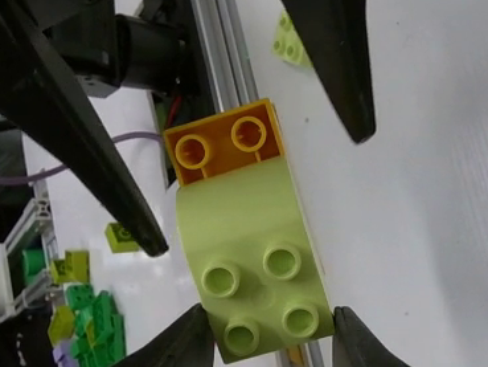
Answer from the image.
* **object width the lime green lego near [242, 229]:** 30 mm
* **longest extent of the lime green lego near [242, 229]:** 48 mm
